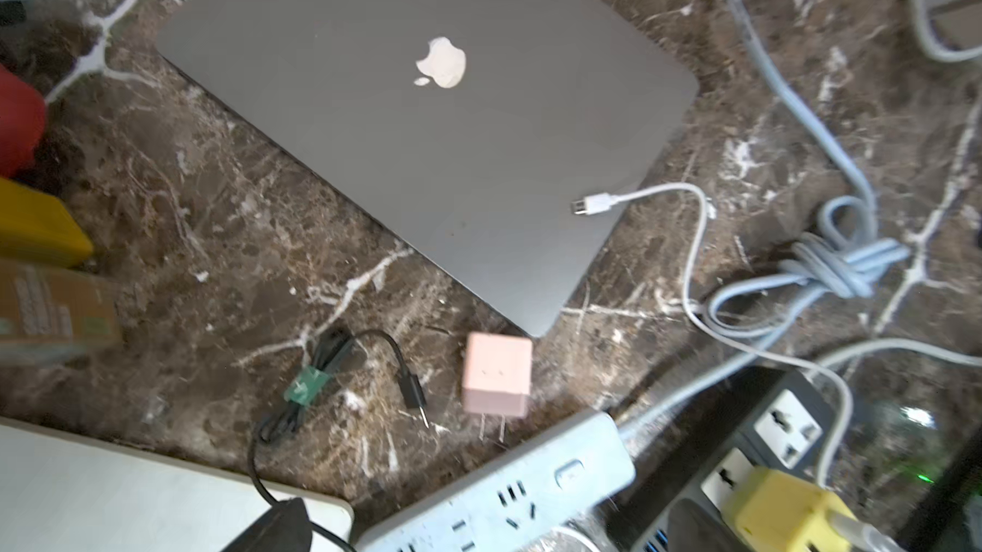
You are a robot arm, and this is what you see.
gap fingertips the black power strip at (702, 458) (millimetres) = 197
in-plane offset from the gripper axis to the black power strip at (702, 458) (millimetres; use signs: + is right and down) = [+138, +94]
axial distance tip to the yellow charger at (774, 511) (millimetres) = 68
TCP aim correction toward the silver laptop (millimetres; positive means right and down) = [+37, -92]
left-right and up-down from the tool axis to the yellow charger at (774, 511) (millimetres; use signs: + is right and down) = [+157, +91]
